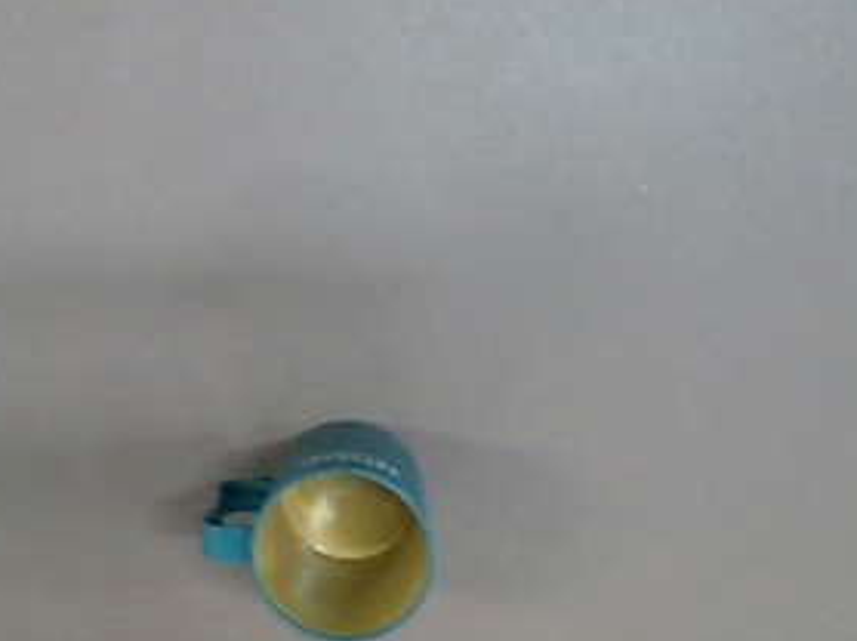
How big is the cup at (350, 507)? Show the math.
True size ≈ 10.3 cm
Opposite edges: (273, 604), (402, 444)
Size in pixels = √((402 - 273)² + (604 - 444)²) = 206 px
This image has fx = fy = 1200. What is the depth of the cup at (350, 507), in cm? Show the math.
Distance from the camera = focal length × true size / size in pixels = 1200 × 10.3 / 206 = 60.0 cm
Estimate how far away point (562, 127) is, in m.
0.580
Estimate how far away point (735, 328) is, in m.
0.591
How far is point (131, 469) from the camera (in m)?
0.623
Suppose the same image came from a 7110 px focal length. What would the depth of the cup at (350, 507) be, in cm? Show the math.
Distance from the camera = focal length × true size / size in pixels = 7110 × 10.3 / 206 = 355.5 cm
